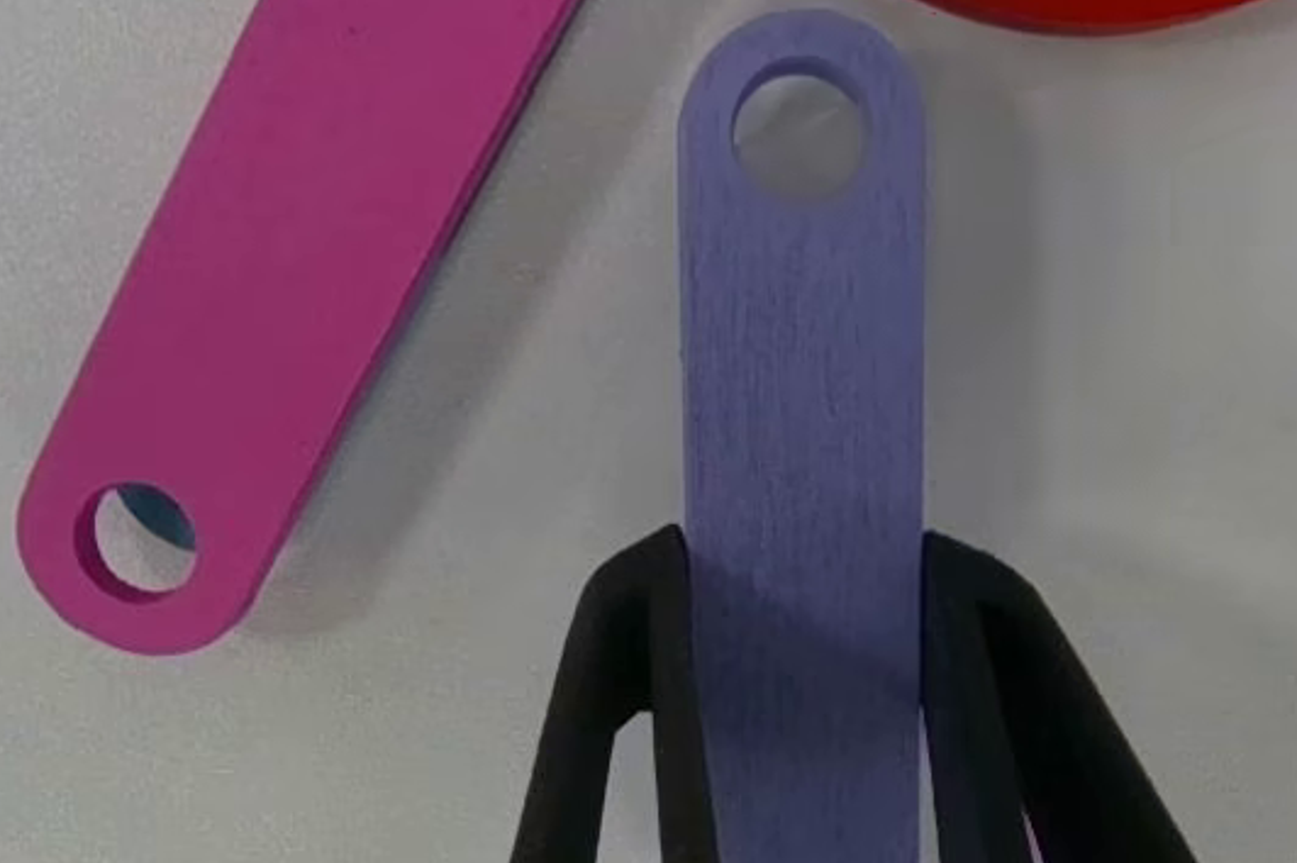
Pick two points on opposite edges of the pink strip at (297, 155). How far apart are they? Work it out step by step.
Physical size ≈ 2.1 cm
Opposite edges: (207, 106), (447, 237)
Size in pixels = sqrt((447 - 207)^2 + (237 - 106)^2) = 273 px
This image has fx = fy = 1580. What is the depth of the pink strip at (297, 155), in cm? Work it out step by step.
Depth = focal length * physical size / size in pixels = 1580 * 2.1 / 273 = 12.2 cm
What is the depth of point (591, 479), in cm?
13.4
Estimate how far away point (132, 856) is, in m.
0.143
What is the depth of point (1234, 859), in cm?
14.2
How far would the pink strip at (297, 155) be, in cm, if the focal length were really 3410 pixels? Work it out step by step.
Depth = focal length * physical size / size in pixels = 3410 * 2.1 / 273 = 26.2 cm
